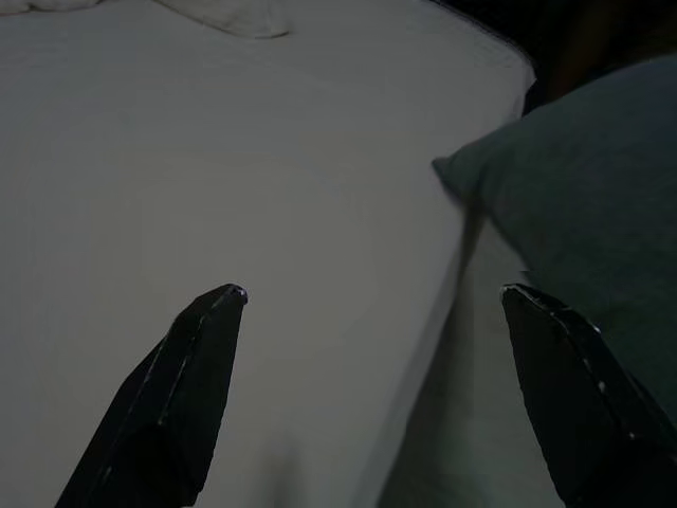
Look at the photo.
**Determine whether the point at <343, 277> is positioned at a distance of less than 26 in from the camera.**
yes

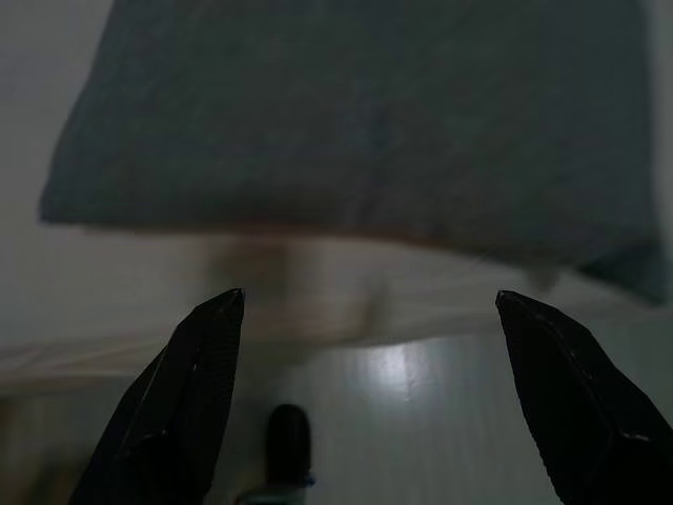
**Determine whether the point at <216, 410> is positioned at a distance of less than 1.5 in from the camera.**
no

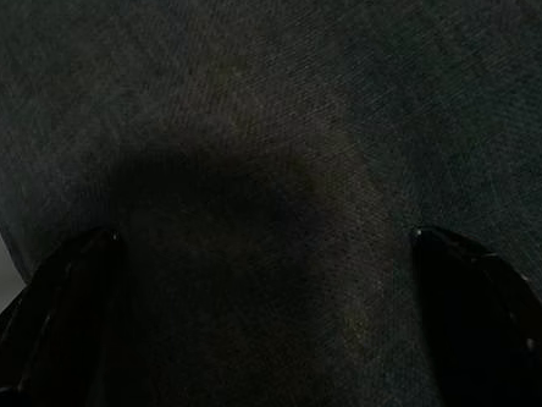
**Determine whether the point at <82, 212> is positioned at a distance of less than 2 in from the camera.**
no

